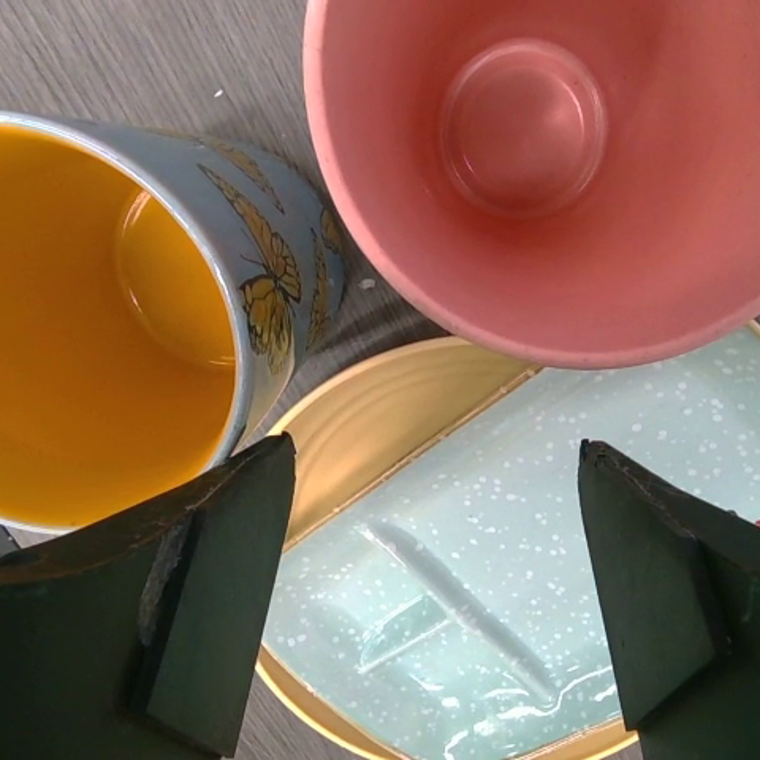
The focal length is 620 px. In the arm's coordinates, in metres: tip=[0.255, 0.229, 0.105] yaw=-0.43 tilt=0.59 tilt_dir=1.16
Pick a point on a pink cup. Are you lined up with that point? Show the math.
Pink cup: pixel (592, 182)
Going straight down, the gripper lands at: (436, 376)
Error right in the image ≈ 0.052 m
Error up in the image ≈ 0.066 m
Image right, in the arm's axes = (cos(yaw), sin(yaw)) = (cos(-0.43), sin(-0.43)) = (0.909, -0.417)
Image up, in the arm's axes = (-sin(yaw), cos(yaw)) = (0.417, 0.909)
Move = error right · image right + error up · image up = 0.052 · (0.909, -0.417) + 0.066 · (0.417, 0.909) = (0.075, 0.038) m
Target = tip + move = (0.255, 0.229) + (0.075, 0.038) = (0.330, 0.267) m
Distance to move = √(0.075² + 0.038²) = 0.084 m
Lined up (within 0.02 m)? 0.084 ≥ 0.02, so no
